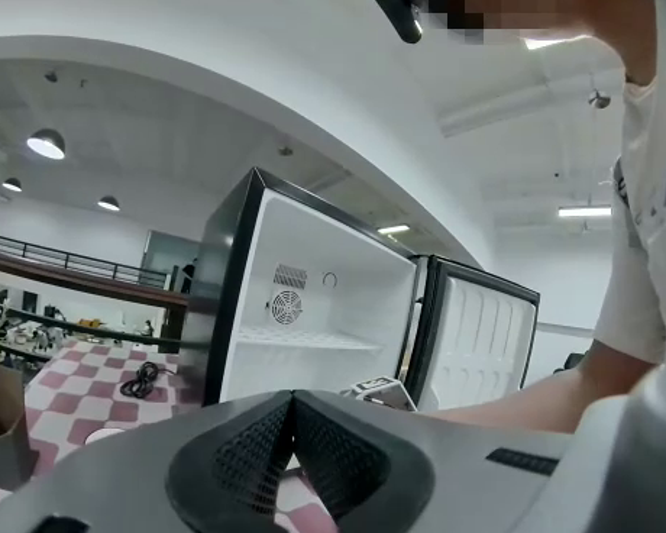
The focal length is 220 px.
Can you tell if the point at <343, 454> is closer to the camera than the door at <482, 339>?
Yes
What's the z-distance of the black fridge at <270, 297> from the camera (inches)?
18.7 in
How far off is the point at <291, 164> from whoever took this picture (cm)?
301.5 cm
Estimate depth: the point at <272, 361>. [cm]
48.5 cm
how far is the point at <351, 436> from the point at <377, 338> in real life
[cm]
46.1 cm
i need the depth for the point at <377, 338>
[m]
0.503 m
